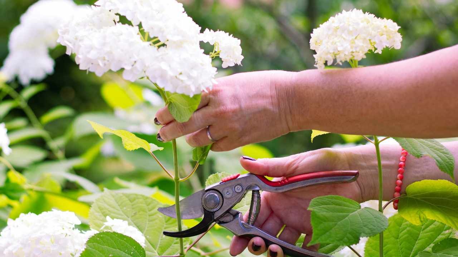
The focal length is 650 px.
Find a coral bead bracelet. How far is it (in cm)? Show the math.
Location: (400, 177)
Edge pixels: (394, 209), (404, 149)
Apparent span = sqrt((404 - 394)**2 + (209 - 149)**2) = 61 px
Actual span ~ 6.4 cm
Distance from the camera = focal length * actual span / apparent span = 650 * 6.4 / 61 = 68.2 cm
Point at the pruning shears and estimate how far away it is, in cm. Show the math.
Location: (234, 192)
Edge pixels: (162, 213), (356, 177)
Apparent span = sqrt((356 - 162)**2 + (213 - 177)**2) = 197 px
Actual span ~ 19.6 cm
Distance from the camera = focal length * actual span / apparent span = 650 * 19.6 / 197 = 64.7 cm
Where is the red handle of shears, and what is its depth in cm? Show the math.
Location: (307, 177)
Edge pixels: (262, 181), (357, 171)
Apparent span = sqrt((357 - 262)**2 + (181 - 171)**2) = 96 px
Actual span ~ 9.4 cm
Distance from the camera = focal length * actual span / apparent span = 650 * 9.4 / 96 = 63.6 cm
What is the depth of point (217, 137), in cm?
60.5
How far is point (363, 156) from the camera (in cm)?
71.4
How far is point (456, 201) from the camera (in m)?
0.611
